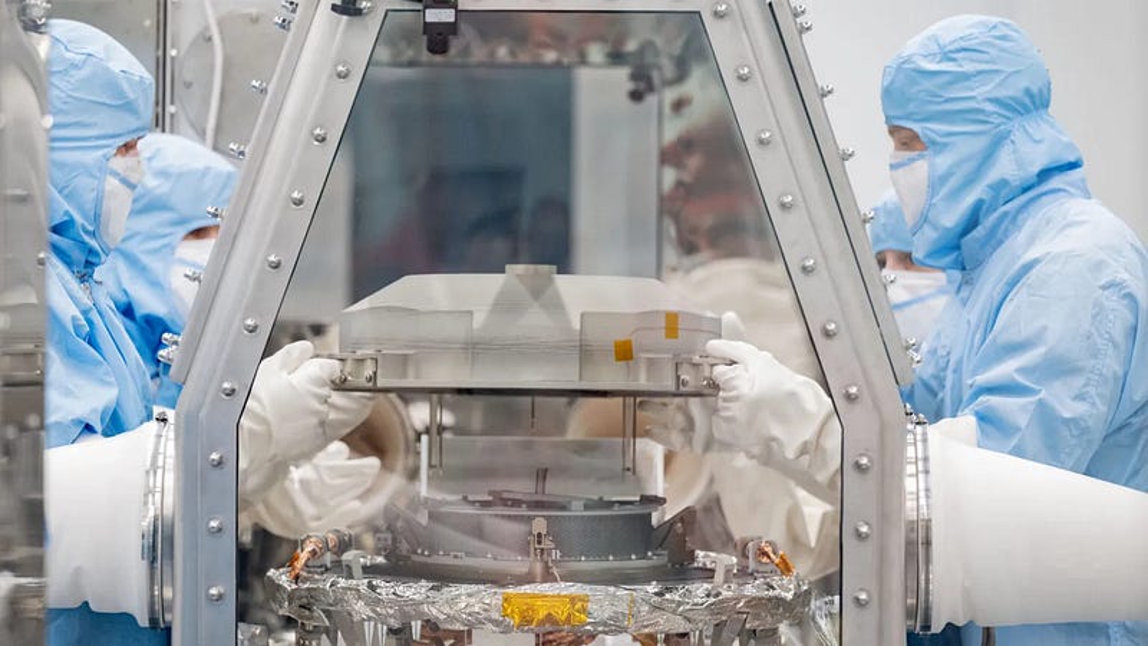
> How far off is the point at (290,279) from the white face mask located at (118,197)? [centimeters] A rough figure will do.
Roughly 106 cm.
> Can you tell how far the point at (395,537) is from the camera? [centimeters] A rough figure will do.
Roughly 231 cm.
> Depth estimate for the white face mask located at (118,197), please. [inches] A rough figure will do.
Roughly 122 in.
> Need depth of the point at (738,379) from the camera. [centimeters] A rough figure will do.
Roughly 225 cm.
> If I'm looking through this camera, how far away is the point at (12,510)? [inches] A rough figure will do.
Roughly 64 in.
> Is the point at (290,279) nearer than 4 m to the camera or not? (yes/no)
Yes.
